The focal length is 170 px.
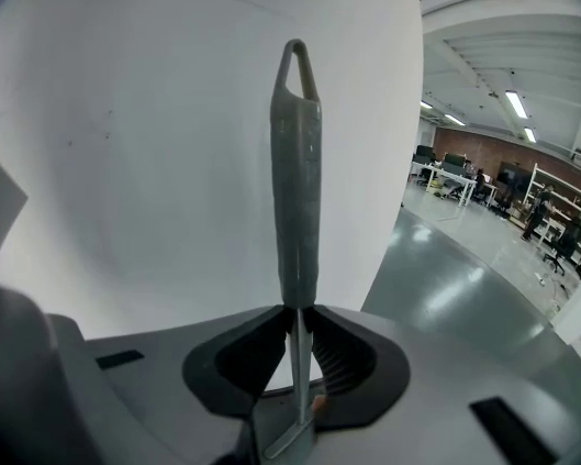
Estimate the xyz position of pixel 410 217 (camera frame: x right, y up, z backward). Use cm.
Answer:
(158.2, 19.2, -187.3)

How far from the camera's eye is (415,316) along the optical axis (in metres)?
0.77

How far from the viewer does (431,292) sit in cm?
88.2

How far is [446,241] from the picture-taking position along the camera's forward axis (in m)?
1.39

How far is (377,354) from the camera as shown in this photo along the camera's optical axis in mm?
65

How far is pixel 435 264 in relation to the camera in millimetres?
1105

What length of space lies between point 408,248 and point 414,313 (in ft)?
2.32

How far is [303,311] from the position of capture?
4.16 inches

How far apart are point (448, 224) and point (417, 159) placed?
3151mm

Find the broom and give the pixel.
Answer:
[298, 192]

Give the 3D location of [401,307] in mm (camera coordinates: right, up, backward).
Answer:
(659, -457, -829)

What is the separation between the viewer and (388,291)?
0.93m

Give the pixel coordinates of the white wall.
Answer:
(143, 137)

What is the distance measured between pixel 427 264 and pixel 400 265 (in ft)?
0.93

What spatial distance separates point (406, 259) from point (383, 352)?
1451 mm

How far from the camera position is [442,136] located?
12.691ft
